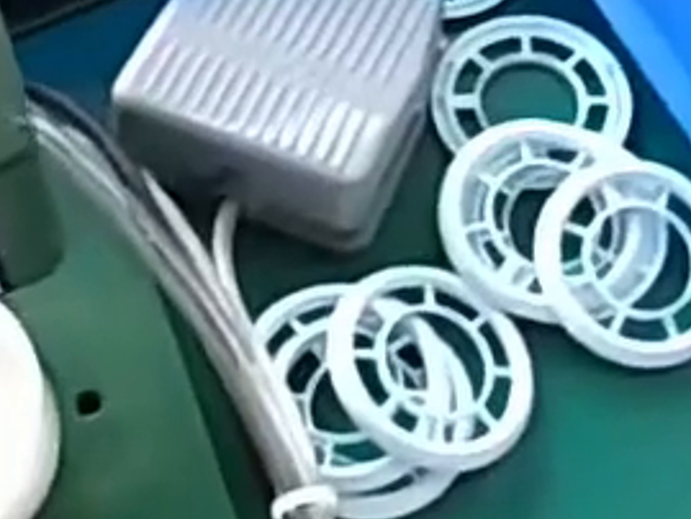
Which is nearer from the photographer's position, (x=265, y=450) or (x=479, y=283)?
(x=265, y=450)

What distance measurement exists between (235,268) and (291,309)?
20mm

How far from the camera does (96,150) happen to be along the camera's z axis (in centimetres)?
40.2

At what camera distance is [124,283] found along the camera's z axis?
0.38 metres

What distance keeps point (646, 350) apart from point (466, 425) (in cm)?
5.4

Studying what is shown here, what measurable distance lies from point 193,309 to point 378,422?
0.189ft

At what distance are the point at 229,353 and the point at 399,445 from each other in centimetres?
5.3

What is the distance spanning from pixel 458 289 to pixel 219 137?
0.08 m

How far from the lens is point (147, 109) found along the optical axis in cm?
42.2

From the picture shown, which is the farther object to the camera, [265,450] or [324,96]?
[324,96]

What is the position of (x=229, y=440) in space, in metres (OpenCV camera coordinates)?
(-0.027, 0.043, 0.375)

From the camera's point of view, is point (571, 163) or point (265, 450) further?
point (571, 163)

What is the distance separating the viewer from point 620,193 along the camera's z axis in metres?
0.44

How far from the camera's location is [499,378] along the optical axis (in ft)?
1.39

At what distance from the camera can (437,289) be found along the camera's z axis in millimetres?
429

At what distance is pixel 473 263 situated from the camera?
16.94 inches

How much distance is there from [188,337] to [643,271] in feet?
0.43

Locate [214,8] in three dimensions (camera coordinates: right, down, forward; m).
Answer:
(-0.037, -0.071, 0.442)

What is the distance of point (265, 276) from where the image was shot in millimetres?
442

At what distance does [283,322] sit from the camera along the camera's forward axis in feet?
1.40

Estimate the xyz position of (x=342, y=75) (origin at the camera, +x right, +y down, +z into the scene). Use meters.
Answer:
(-0.001, -0.051, 0.435)
